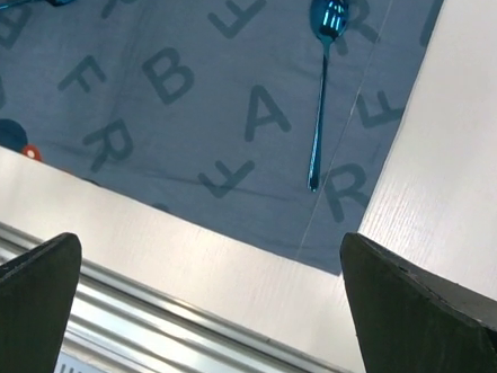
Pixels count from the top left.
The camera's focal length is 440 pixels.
In the pointing direction, the distance still to close between the jaws and the spoon is 34 centimeters.
To reach the spoon, the hand has to go right.
